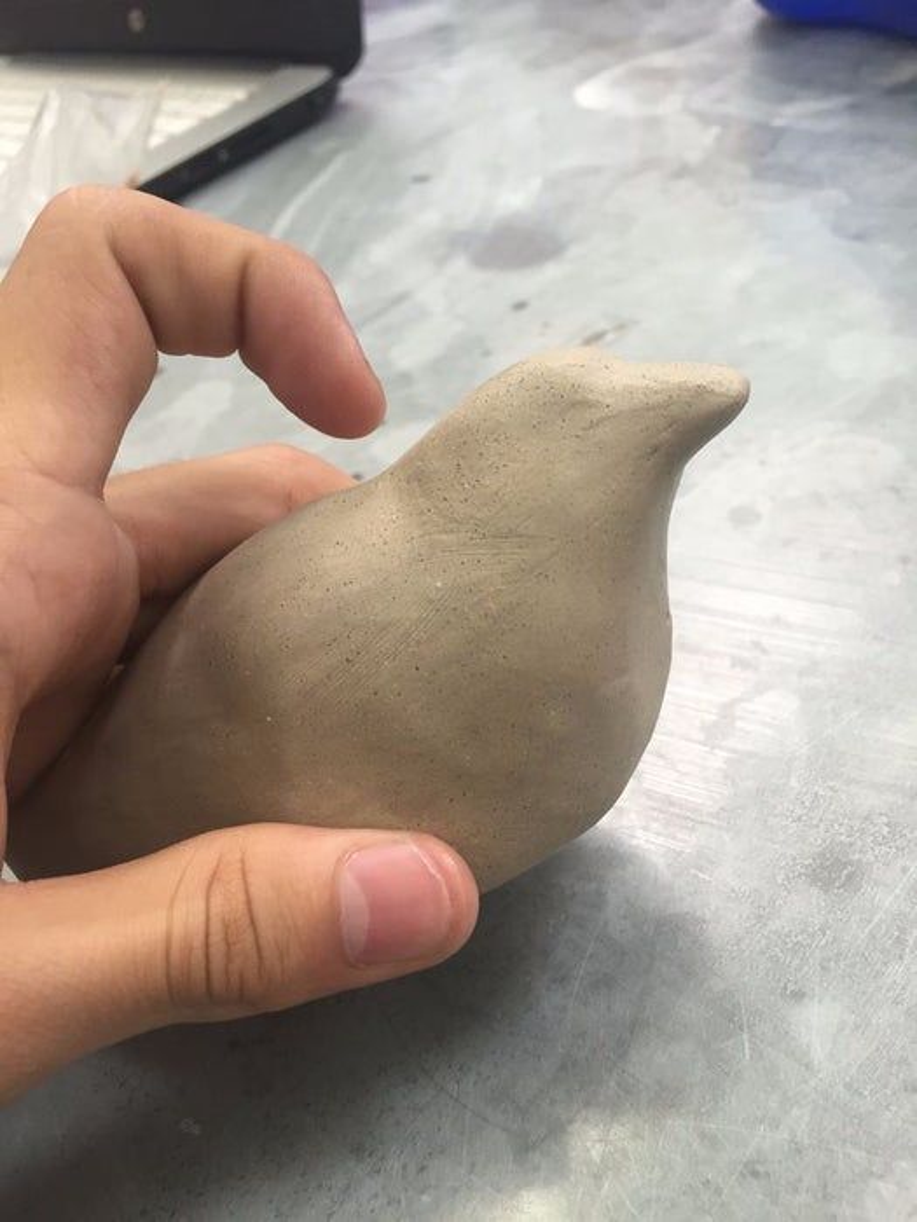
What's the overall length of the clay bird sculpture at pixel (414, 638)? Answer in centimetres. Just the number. 10.5
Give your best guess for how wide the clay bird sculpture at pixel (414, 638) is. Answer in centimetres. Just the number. 5.1
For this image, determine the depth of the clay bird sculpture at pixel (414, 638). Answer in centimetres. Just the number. 21.5
